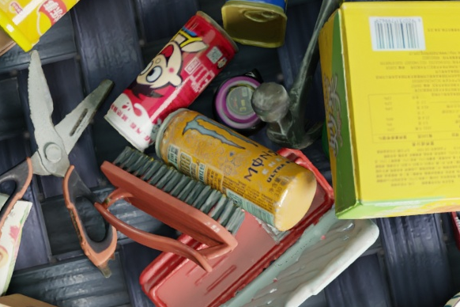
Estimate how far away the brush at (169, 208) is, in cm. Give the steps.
Edge pixels: (102, 172), (235, 238)
Real size across the view ≈ 13.3 cm
Apparent size = √((235 - 102)² + (238 - 172)²) = 148 px
Focal length ≈ 730 px
Depth = focal length · real size / apparent size = 730 · 13.3 / 148 = 65.6 cm
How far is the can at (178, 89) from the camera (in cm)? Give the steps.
Edge pixels: (221, 27), (122, 136)
Real size across the view ≈ 13.8 cm
Apparent size = √((221 - 122)² + (136 - 27)²) = 147 px
Depth = focal length · real size / apparent size = 730 · 13.8 / 147 = 68.5 cm
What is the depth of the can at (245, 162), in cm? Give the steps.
Edge pixels: (162, 121), (309, 210)
Real size across the view ≈ 15.3 cm
Apparent size = √((309 - 162)² + (210 - 121)²) = 172 px
Depth = focal length · real size / apparent size = 730 · 15.3 / 172 = 64.9 cm
